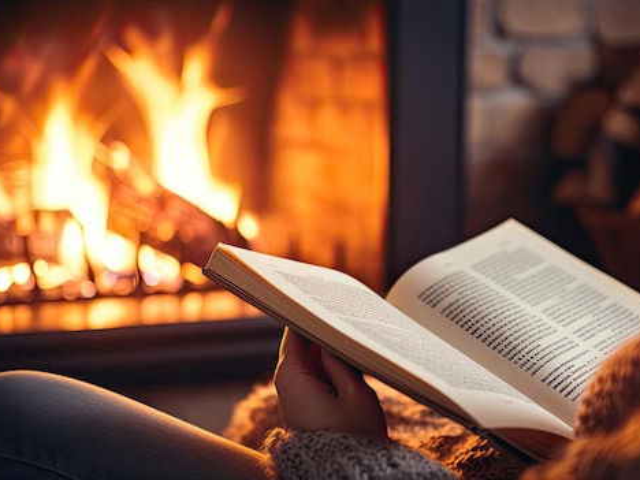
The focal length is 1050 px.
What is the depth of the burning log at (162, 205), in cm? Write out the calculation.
Endpoints: (100, 144), (244, 246)
Actual span ≈ 27.5 cm
Span in pixels = sqrt((244 - 100)^2 + (246 - 144)^2) = 176 px
Distance = focal length * actual span / span in pixels = 1050 * 27.5 / 176 = 164.1 cm
